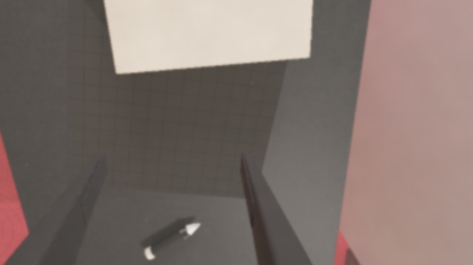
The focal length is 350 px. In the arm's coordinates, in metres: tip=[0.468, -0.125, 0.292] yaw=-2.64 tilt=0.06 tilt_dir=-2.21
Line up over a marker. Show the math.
Marker: pixel (170, 240)
Going straight down, the gripper lands at: (175, 41)
Offset right in the image ≈ -0.016 m
Offset up in the image ≈ -0.335 m
Image right, in the arm's axes = (cos(yaw), sin(yaw)) = (cos(-2.64), sin(-2.64)) = (-0.877, -0.481)
Image up, in the arm's axes = (-sin(yaw), cos(yaw)) = (0.481, -0.877)
Move = offset right · image right + offset up · image up = -0.016 · (-0.877, -0.481) + (-0.335) · (0.481, -0.877) = (-0.147, 0.301) m
Target = tip + move = (0.468, -0.125) + (-0.147, 0.301) = (0.321, 0.176) m
Length of the move = √((-0.147)² + 0.301²) = 0.335 m
Lined up before the move (within 0.02 m)? 0.335 ≥ 0.02, so no
